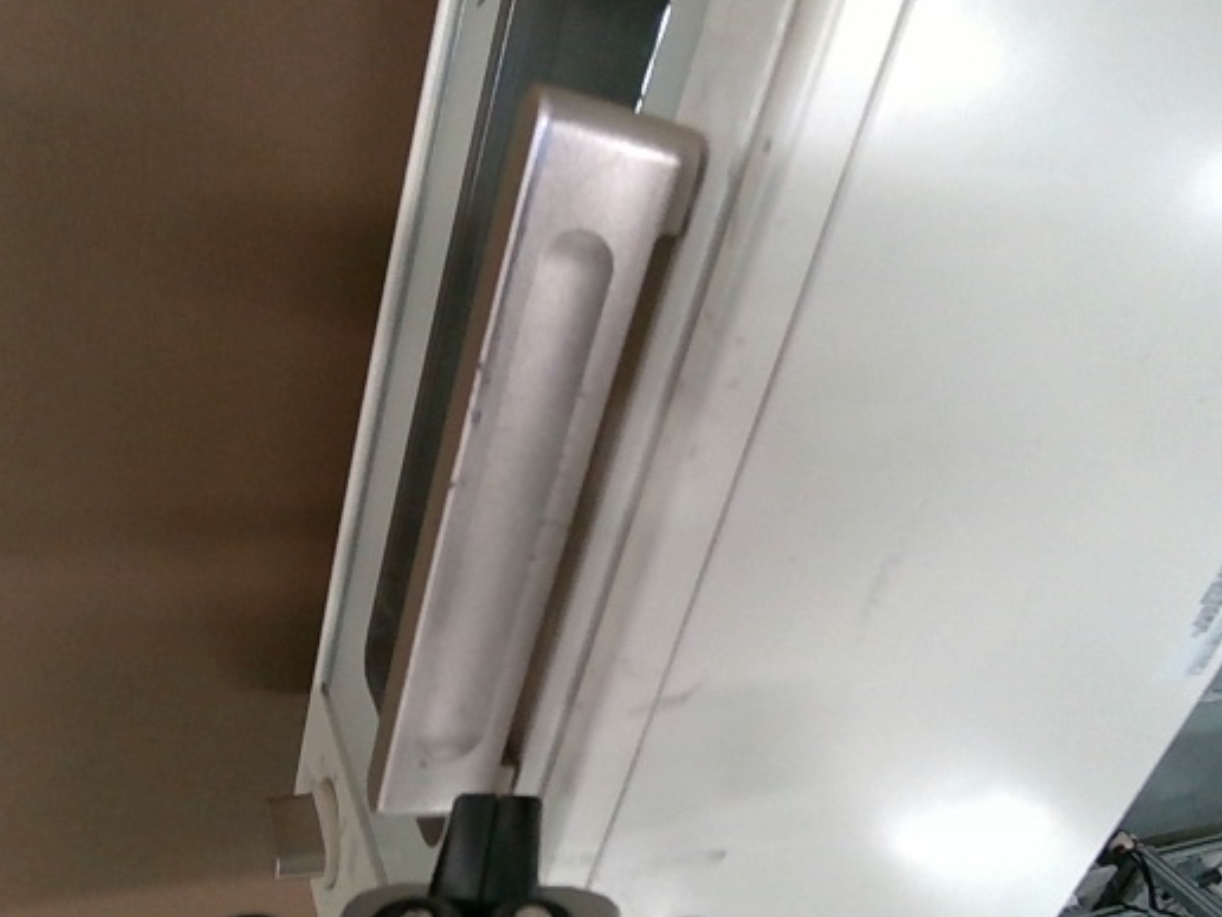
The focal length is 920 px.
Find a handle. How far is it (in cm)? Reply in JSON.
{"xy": [600, 178], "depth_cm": 13.3}
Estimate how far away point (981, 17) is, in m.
0.125
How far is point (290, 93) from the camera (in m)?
0.276
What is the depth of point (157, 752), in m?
0.366
